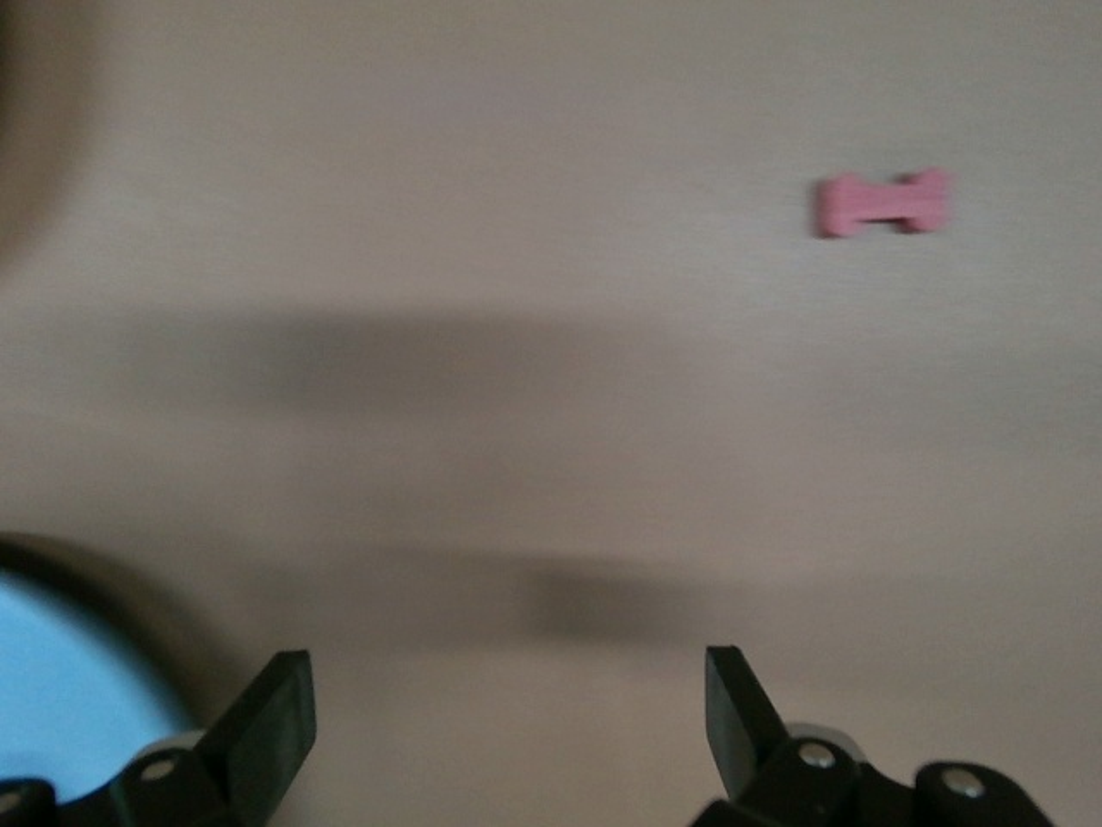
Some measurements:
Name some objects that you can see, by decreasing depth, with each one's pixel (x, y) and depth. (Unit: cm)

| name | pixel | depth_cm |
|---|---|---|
| blue round object | [78, 700] | 23.2 |
| pink bone-shaped toy | [918, 202] | 19.3 |

